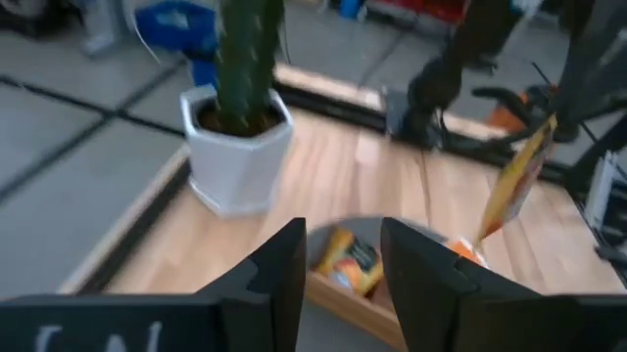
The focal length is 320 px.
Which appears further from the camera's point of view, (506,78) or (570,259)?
(506,78)

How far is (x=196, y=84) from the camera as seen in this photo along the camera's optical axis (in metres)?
2.210

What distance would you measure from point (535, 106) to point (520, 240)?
5.661ft

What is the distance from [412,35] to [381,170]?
4097mm

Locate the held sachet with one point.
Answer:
(518, 181)

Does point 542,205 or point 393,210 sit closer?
point 393,210

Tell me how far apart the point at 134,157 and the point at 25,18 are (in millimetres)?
1516

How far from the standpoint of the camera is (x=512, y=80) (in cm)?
353.6

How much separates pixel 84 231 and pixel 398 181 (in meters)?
1.307

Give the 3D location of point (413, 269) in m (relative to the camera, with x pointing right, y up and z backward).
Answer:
(0.024, -0.022, -0.078)

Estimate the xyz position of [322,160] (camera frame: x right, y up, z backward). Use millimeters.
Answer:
(12, 33, -584)

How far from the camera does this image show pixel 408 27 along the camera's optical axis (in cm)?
423.8

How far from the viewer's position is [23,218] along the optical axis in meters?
1.261

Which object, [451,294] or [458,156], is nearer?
[451,294]

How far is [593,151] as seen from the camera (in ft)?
2.081

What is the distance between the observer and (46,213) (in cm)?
129.9

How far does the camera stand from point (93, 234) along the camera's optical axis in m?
1.272

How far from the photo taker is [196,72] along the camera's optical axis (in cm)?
215.4
